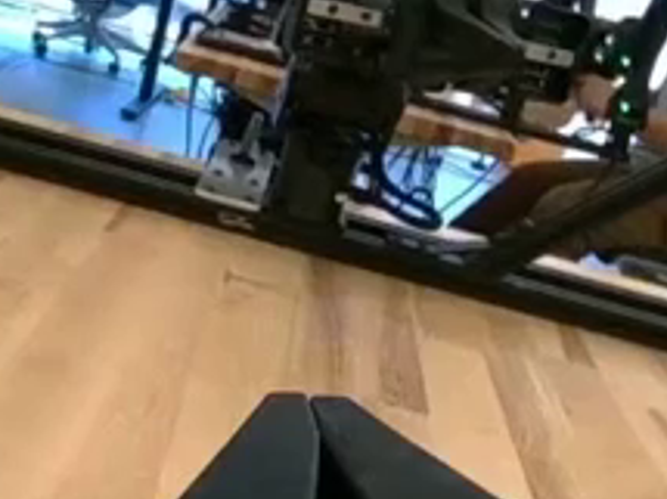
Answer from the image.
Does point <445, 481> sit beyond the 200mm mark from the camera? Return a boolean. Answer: false
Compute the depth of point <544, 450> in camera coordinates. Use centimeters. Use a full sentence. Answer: Point <544, 450> has a depth from the camera of 56.9cm.
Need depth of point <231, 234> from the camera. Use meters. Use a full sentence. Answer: From the lens, point <231, 234> is about 0.752m away.
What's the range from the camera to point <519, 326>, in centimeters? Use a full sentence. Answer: Point <519, 326> is at a depth of 75.1cm.
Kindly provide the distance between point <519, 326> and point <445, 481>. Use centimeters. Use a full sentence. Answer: distance from point <519, 326> to point <445, 481> is roughly 68.1cm
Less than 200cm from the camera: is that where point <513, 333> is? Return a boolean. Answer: true
